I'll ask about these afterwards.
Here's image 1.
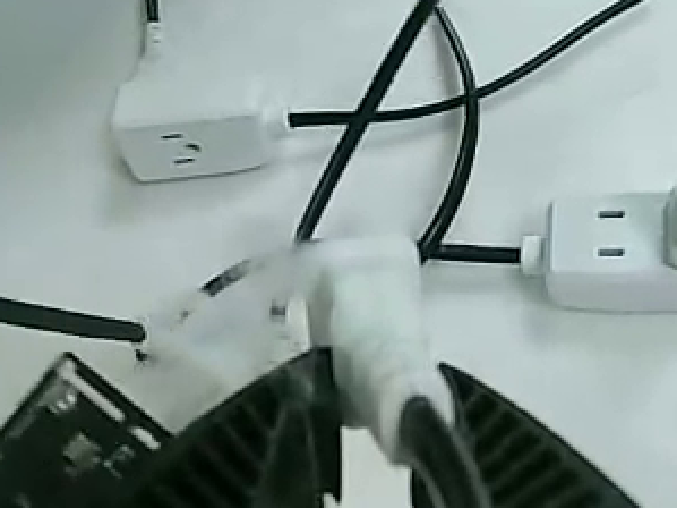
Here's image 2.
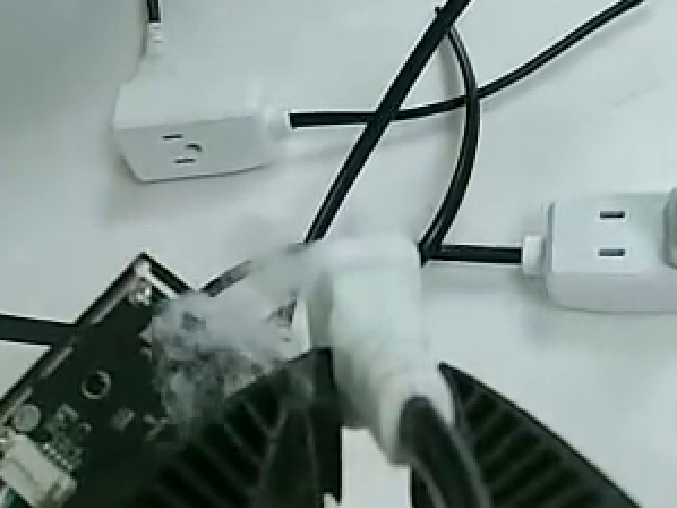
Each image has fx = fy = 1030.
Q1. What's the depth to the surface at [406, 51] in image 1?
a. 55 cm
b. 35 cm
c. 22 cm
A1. b

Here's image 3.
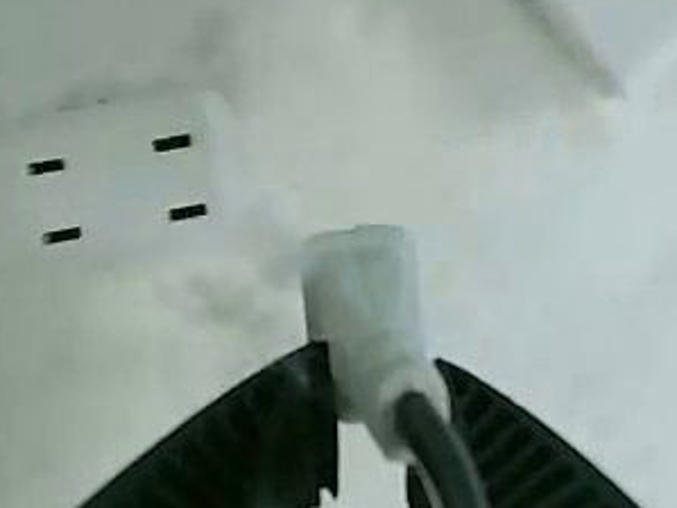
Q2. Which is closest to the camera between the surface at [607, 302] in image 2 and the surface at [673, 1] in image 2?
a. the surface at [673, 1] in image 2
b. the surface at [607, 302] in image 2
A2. b

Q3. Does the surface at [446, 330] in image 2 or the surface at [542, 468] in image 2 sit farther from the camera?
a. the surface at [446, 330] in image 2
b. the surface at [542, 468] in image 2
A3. a

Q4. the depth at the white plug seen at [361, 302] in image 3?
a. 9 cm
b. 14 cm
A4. b

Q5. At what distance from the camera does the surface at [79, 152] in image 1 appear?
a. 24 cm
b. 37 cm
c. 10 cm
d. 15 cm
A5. b

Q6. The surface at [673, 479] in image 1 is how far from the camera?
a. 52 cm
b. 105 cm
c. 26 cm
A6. c

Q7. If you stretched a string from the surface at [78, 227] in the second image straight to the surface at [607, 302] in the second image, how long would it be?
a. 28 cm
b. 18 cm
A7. b

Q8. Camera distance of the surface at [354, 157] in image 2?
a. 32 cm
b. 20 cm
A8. a

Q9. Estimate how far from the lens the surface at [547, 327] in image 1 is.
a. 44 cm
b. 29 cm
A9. b

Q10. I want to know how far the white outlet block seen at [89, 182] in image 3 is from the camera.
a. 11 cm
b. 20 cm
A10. b

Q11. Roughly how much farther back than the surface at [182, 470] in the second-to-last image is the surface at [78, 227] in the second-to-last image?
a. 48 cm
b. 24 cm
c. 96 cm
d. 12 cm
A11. b

